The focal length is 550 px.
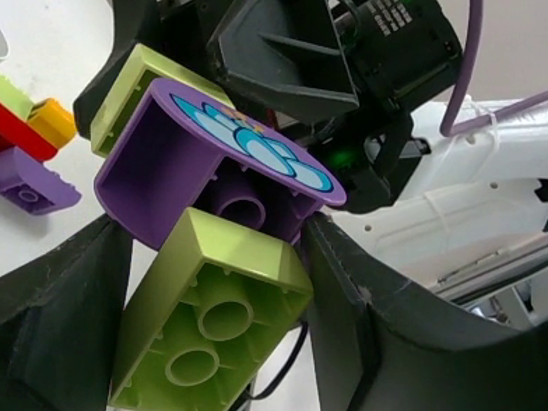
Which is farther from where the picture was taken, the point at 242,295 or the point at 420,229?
the point at 420,229

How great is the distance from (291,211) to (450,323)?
0.241 feet

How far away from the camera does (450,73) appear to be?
0.319 meters

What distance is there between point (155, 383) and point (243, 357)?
0.022 meters

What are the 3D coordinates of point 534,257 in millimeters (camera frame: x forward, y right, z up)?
(777, 359, -71)

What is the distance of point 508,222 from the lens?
1.625 feet

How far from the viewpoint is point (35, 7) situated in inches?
20.93

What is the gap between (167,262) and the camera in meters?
0.126

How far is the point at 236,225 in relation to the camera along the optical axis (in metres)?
0.131

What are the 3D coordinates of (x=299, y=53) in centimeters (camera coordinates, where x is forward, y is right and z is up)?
(21.7, 1.0, 6.1)

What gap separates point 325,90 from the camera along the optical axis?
21.5cm

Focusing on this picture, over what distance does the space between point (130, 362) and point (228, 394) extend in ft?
0.091

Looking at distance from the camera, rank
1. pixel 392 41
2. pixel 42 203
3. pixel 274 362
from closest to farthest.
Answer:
pixel 392 41
pixel 42 203
pixel 274 362

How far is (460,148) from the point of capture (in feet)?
1.280

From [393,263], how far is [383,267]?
0.423m

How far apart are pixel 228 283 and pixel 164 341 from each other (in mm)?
20

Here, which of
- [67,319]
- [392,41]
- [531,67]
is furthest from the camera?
[531,67]

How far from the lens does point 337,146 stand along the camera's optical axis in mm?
349

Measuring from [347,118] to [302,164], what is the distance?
203 millimetres

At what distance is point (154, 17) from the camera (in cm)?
24.7

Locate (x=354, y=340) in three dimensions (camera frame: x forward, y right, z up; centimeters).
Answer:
(9.1, 1.3, -2.2)

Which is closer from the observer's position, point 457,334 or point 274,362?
point 457,334
